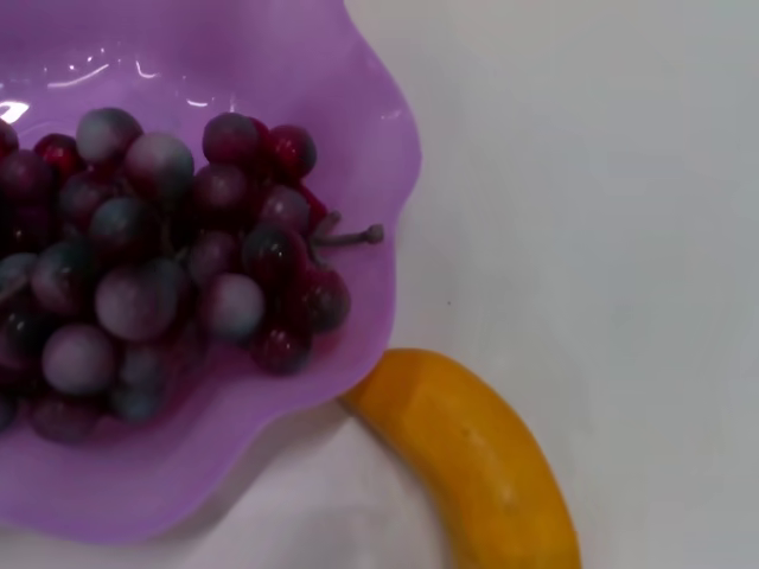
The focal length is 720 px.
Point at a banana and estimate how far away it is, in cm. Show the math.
Position in the image: (474, 464)
Edges: (432, 495), (527, 429)
Apparent size = √((527 - 432)² + (495 - 429)²) = 116 px
True size ≈ 3.6 cm
Distance = focal length × true size / apparent size = 720 × 3.6 / 116 = 22.3 cm
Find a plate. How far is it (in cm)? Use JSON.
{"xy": [356, 95], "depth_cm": 24.3}
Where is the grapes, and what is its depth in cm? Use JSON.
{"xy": [154, 274], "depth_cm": 18.7}
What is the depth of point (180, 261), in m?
0.213
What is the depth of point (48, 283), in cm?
18.4
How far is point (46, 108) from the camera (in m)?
0.265
